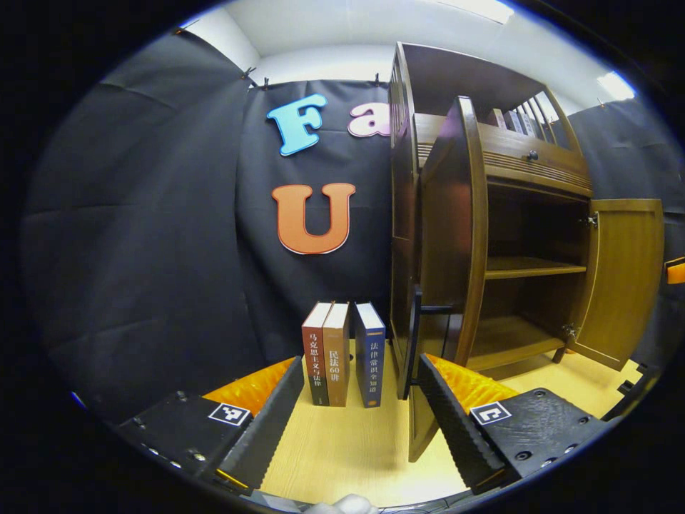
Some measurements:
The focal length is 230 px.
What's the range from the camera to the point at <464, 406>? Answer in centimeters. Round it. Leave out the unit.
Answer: 7
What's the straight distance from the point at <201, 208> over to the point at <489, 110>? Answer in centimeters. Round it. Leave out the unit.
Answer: 109
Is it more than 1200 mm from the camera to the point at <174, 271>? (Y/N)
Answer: N.
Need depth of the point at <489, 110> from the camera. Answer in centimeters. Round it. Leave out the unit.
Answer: 54
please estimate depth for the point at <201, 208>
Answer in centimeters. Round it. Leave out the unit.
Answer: 63
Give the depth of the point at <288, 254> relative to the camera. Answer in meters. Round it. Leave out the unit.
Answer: 0.88
